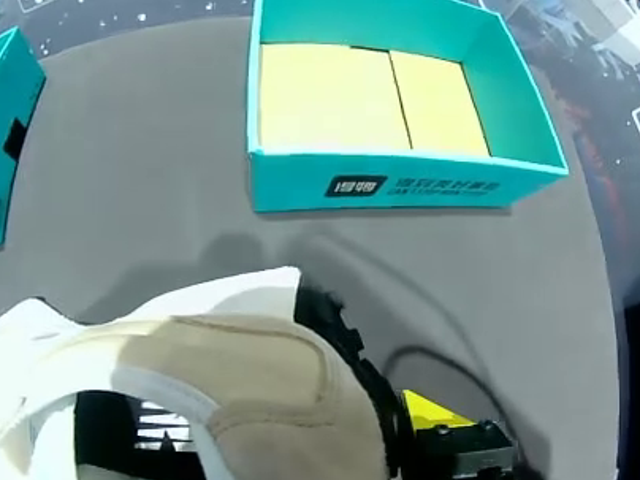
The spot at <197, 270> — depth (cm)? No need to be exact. 37
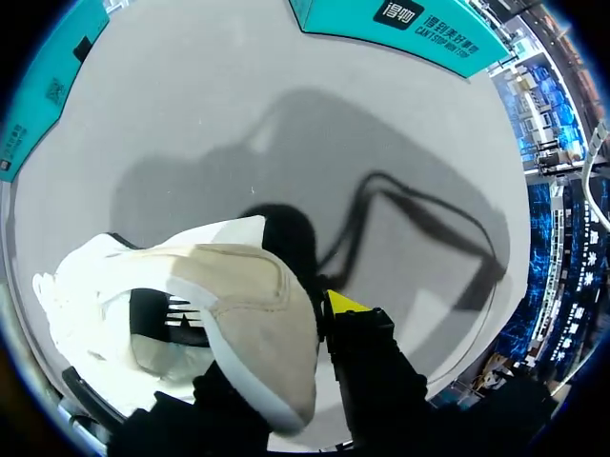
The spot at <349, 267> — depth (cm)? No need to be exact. 17
